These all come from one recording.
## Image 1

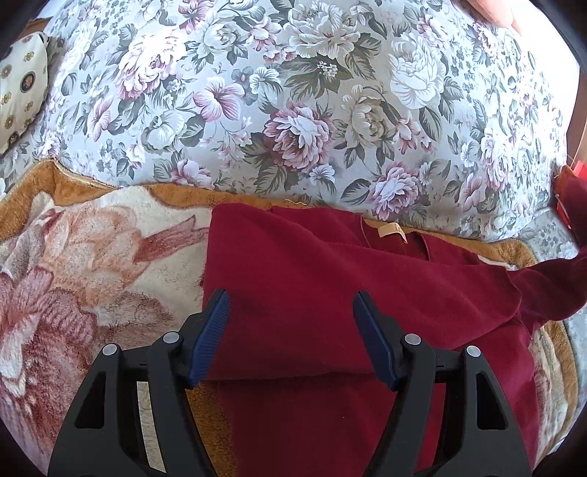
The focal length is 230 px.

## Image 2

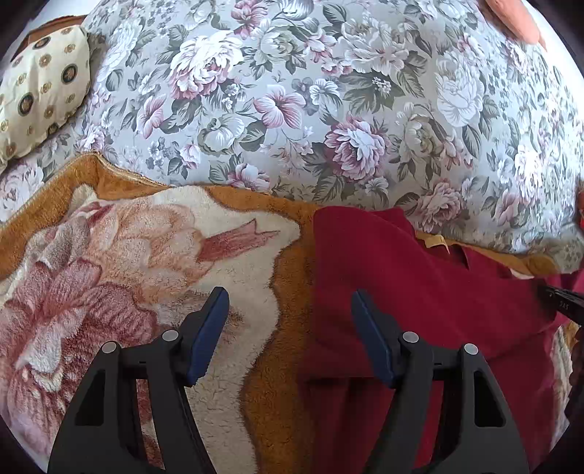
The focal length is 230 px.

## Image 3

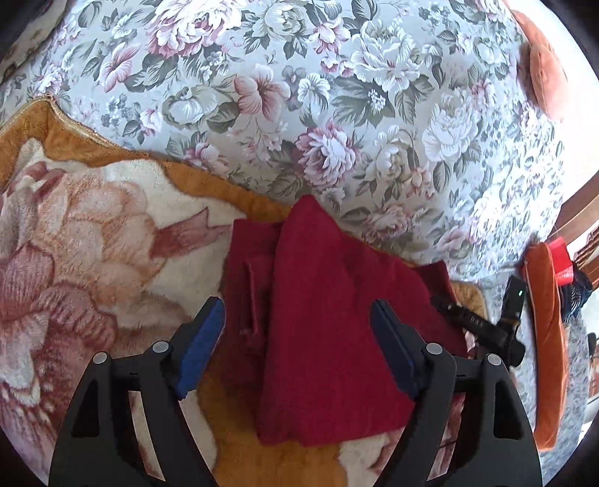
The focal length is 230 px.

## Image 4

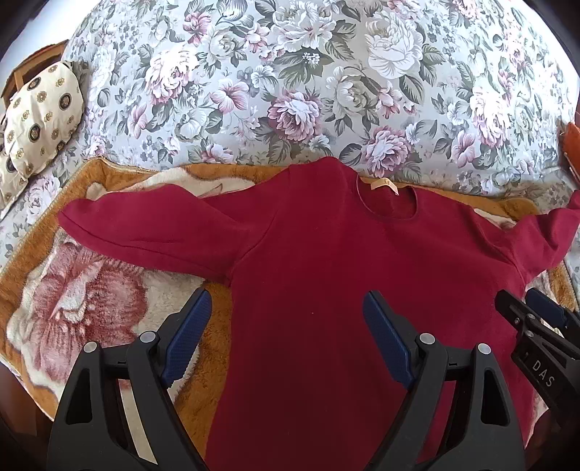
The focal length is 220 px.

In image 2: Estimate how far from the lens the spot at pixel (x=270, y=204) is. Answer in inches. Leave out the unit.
10.9
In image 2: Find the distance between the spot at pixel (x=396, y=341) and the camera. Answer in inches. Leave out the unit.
2.9
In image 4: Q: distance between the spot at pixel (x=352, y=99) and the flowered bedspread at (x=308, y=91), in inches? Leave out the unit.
2.6
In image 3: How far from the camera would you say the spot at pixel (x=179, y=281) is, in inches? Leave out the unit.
7.4
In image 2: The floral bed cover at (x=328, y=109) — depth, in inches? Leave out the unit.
9.7
